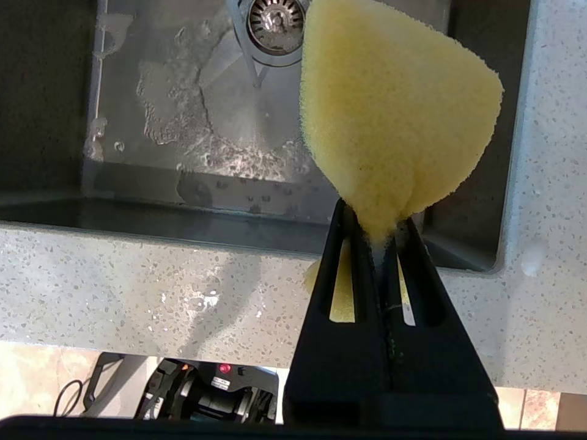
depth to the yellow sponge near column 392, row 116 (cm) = 10.0
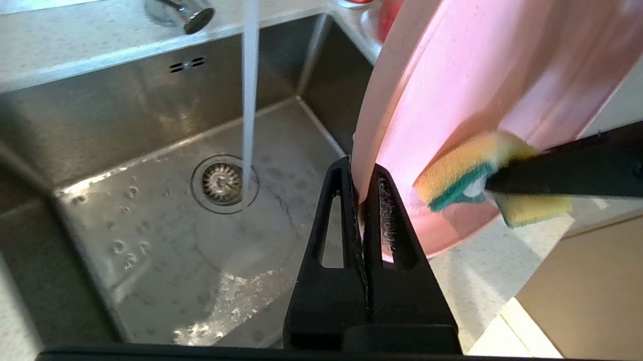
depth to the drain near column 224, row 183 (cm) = 55.5
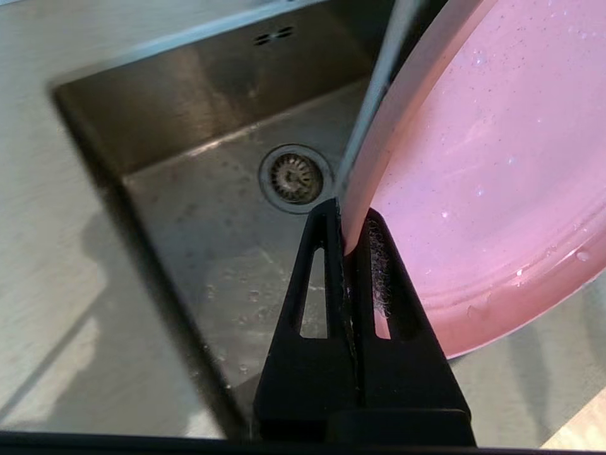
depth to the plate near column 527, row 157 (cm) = 16.6
